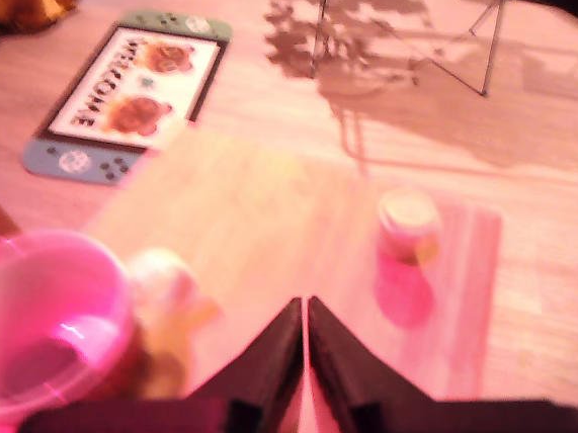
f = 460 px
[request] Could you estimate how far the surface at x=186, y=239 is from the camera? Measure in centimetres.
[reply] ~31.1 centimetres.
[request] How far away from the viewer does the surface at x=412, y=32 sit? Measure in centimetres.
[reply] ~182.7 centimetres.
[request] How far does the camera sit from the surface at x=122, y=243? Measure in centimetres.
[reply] ~30.7 centimetres.
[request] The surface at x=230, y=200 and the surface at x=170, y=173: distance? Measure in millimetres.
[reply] ~54 millimetres.
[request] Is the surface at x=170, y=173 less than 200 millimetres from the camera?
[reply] Nope.
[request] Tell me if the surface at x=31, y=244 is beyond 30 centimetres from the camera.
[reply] Nope.
